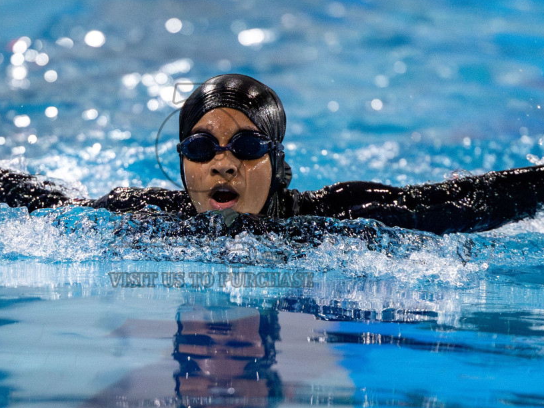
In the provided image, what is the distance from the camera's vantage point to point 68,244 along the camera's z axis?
6744 mm

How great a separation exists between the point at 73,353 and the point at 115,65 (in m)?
8.03

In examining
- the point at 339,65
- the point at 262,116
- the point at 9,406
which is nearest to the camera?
the point at 9,406

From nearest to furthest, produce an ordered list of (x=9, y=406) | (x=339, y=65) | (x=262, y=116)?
(x=9, y=406)
(x=262, y=116)
(x=339, y=65)

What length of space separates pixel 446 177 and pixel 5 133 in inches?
88.5

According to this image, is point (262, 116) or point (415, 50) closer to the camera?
point (262, 116)

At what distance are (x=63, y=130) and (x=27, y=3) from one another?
12.2 ft

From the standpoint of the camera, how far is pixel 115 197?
7172 mm

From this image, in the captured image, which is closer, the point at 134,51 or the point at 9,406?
the point at 9,406

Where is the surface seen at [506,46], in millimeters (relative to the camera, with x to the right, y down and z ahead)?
(1568, -1056, 14783)

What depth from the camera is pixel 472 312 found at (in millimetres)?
6016

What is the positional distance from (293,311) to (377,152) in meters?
4.75

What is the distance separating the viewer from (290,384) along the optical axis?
16.5 ft

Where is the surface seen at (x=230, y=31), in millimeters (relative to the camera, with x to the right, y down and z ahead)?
(-286, -1186, 15090)

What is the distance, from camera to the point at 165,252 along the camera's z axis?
6.60m

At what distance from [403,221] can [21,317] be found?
175 centimetres

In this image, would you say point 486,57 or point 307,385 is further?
point 486,57

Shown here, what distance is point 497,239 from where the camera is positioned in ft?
23.9

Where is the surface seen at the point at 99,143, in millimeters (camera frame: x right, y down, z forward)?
(-823, -288, 10503)

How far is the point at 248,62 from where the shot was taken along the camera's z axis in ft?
44.7

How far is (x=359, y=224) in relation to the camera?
6870 millimetres

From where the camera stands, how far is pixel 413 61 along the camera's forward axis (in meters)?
14.0

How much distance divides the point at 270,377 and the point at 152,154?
519 centimetres
